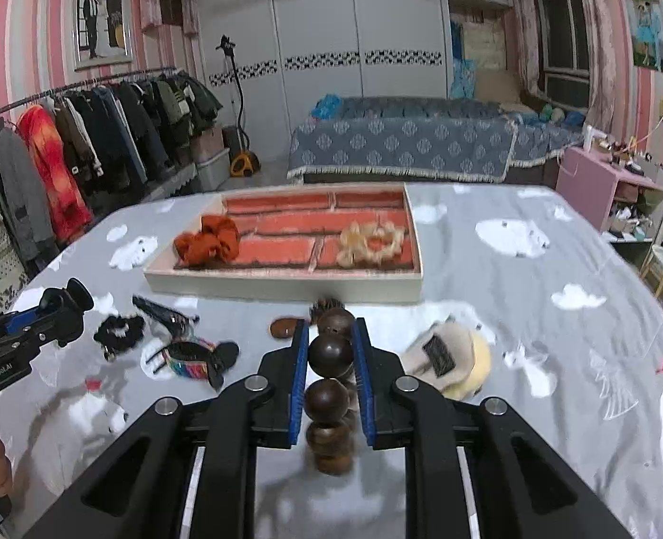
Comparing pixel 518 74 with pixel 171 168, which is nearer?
pixel 171 168

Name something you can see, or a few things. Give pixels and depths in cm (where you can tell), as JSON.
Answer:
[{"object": "orange scrunchie", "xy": [208, 241], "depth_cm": 35.6}, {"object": "cream scrunchie", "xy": [372, 241], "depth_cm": 33.5}, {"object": "wooden bead bracelet", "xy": [329, 381]}, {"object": "cream plush pouch", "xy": [446, 358], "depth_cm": 18.3}, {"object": "black scrunchie", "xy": [119, 332], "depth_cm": 27.5}, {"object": "white tray", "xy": [279, 284], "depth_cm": 28.8}]

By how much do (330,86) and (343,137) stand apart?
2058 millimetres

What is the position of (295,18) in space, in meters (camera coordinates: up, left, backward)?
(2.823, 0.399, -2.399)

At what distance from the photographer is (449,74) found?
2654 millimetres

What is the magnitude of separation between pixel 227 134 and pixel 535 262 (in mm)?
3373

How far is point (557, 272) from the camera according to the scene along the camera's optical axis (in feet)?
0.898

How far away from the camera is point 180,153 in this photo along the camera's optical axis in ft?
7.308

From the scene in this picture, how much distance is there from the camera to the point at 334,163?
4.931 feet

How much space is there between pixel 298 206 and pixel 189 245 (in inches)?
7.74

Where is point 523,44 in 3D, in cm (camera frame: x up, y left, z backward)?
(240.3, -212.4, -194.0)

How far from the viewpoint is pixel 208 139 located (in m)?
2.592

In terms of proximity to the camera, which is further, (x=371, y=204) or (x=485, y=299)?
(x=371, y=204)

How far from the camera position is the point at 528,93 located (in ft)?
7.454

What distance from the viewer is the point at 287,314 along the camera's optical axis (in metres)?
0.287

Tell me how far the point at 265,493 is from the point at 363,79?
3566 millimetres

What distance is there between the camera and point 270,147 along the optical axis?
3.388m

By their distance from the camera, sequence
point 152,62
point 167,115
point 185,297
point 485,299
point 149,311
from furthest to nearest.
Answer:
point 152,62, point 167,115, point 185,297, point 485,299, point 149,311
